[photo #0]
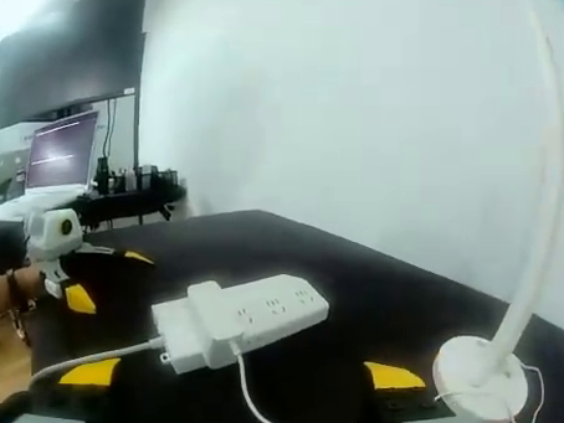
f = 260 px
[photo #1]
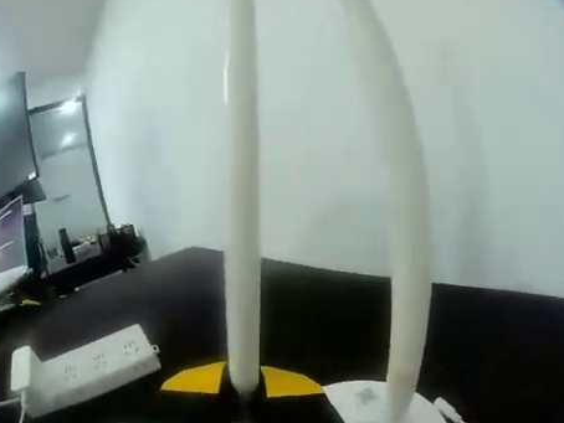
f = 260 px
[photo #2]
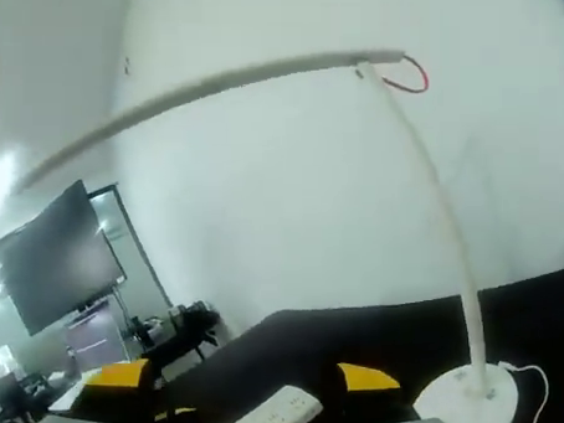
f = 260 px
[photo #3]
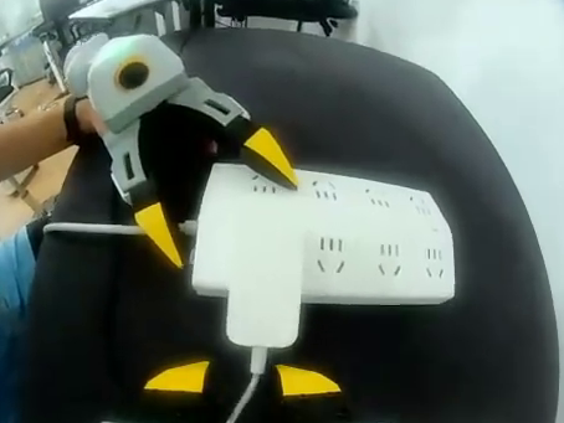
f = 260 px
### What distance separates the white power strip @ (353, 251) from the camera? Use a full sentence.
The camera is separated from the white power strip @ (353, 251) by 16.8cm.

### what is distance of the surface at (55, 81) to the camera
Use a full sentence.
The z-distance from the camera to the surface at (55, 81) is 176.9cm.

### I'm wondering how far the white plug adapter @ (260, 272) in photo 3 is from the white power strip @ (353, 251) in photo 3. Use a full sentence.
The actual distance between the white power strip @ (353, 251) in photo 3 and the white plug adapter @ (260, 272) in photo 3 is close to 8.3cm.

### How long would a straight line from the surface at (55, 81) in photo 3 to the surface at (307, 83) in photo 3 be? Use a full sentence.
Measured point to point, the surface at (55, 81) in photo 3 and the surface at (307, 83) in photo 3 are 307.0cm apart.

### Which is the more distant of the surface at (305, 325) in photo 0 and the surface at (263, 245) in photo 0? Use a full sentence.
For the surface at (305, 325) in photo 0 versus the surface at (263, 245) in photo 0, the deeper object is the surface at (263, 245) in photo 0.

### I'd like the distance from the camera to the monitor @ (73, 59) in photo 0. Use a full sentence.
The range from the camera to the monitor @ (73, 59) in photo 0 is 46.8cm.

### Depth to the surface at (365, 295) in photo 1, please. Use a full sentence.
The camera is separated from the surface at (365, 295) in photo 1 by 34.5cm.

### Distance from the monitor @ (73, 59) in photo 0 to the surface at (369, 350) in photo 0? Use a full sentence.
The estimated distance from the monitor @ (73, 59) in photo 0 to the surface at (369, 350) in photo 0 is 92.3cm.

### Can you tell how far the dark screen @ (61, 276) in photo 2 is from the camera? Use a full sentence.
The dark screen @ (61, 276) in photo 2 lies at roughly 64.1cm from the camera.

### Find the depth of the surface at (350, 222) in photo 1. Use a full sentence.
The surface at (350, 222) in photo 1 appears at a camera distance of 42.6cm.

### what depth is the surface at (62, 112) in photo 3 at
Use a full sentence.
The surface at (62, 112) in photo 3 is at a depth of 18.9cm.

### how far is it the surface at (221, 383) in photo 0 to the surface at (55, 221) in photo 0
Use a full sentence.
The estimated distance from the surface at (55, 221) in photo 0 to the surface at (221, 383) in photo 0 is 30.2cm.

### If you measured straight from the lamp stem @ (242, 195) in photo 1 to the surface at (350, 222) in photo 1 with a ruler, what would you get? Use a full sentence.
Going straight from the lamp stem @ (242, 195) in photo 1 to the surface at (350, 222) in photo 1 covers 36.7cm.

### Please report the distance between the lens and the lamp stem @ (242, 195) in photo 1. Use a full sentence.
The lamp stem @ (242, 195) in photo 1 appears at a camera distance of 8.2cm.

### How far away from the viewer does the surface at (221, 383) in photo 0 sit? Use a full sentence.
Relative to the camera, the surface at (221, 383) in photo 0 sits at a depth of 20.2cm.

